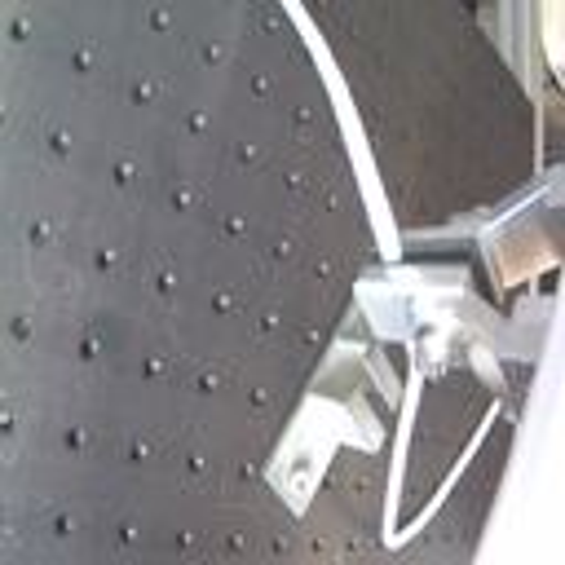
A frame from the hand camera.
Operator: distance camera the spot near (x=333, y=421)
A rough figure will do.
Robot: The depth is 21 cm.
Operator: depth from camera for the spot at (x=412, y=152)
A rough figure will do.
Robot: Depth: 26 cm.
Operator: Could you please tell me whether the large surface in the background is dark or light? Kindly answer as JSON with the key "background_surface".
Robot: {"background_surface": "dark"}
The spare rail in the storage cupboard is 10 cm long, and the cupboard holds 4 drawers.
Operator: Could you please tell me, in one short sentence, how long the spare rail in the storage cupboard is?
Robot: The spare rail is 10 cm long.
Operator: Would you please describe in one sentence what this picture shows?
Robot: The picture shows silvery metal parts and a thin white cord-like strand in front of a dark surface covered with a regular pattern of small dots.
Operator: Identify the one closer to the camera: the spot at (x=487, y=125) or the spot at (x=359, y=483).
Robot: That would be the spot at (x=359, y=483).
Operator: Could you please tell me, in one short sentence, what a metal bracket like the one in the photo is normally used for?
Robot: It is normally used to hold or join parts together.
